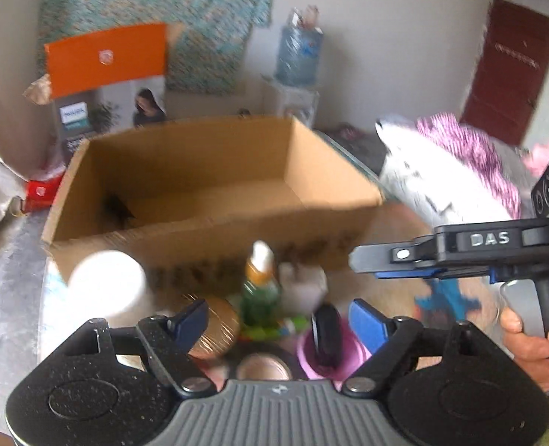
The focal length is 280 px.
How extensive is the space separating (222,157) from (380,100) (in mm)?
2091

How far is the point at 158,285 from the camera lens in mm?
222

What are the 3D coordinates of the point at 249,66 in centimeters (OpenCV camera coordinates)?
(-15.7, -98.8, 156.0)

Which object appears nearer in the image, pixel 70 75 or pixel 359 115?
pixel 70 75

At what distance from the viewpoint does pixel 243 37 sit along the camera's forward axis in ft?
4.640

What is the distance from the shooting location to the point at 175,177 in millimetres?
395

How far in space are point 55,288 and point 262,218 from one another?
0.887ft

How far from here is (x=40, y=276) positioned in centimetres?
74.4

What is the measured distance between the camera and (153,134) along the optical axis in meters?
0.342

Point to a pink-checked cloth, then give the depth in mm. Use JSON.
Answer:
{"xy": [467, 148], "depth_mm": 525}

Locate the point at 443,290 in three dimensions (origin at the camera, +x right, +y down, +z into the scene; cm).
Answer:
(23.6, 9.1, 32.9)

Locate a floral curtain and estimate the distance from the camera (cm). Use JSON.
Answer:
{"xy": [217, 32], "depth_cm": 134.0}

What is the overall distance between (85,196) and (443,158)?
26.45 inches

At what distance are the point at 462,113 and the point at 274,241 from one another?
128.01 inches

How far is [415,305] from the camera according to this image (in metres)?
0.305

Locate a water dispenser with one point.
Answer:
[299,58]

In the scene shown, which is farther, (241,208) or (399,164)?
(399,164)

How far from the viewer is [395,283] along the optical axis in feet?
1.083

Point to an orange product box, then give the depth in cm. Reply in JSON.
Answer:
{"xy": [105, 60], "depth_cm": 70.5}

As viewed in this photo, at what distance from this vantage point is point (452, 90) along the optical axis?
217.5 cm

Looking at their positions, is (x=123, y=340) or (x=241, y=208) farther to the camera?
(x=241, y=208)
